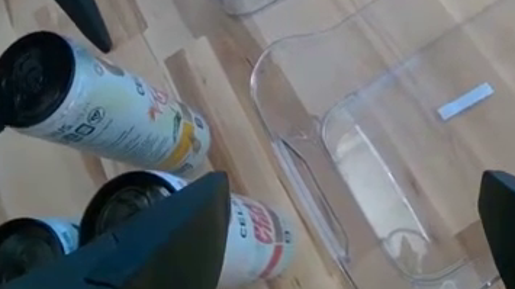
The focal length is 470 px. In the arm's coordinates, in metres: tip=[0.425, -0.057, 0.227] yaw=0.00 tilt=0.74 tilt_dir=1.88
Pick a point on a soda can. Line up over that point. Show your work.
Soda can: at (28, 241)
Where the gripper would land: (424, 245)
Gap right in the image ~ -0.173 m
Gap up in the image ~ -0.006 m
Image right, in the arm's axes = (cos(yaw), sin(yaw)) = (cos(0.00), sin(0.00)) = (1.000, 0.000)
Image up, in the arm's axes = (-sin(yaw), cos(yaw)) = (0.000, 1.000)
Move = gap right * image right + gap up * image up = -0.173 * (1.000, 0.000) + (-0.006) * (0.000, 1.000) = (-0.173, -0.006) m
New position = tip + move = (0.425, -0.057) + (-0.173, -0.006) = (0.252, -0.063) m
Length of the move = sqrt((-0.173)**2 + (-0.006)**2) = 0.173 m
Already lined up (within 0.02 m)? 0.173 >= 0.02, so no
